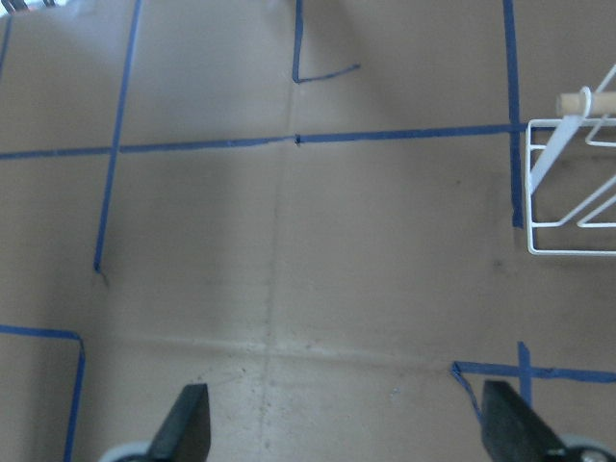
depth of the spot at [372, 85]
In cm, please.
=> 54.8 cm
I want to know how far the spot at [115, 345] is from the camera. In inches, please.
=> 22.4 in
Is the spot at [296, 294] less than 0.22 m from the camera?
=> Nope
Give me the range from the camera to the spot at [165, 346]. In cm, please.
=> 54.8 cm
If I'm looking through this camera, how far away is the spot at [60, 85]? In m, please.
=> 0.672 m
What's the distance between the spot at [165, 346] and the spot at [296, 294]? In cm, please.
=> 18.0 cm
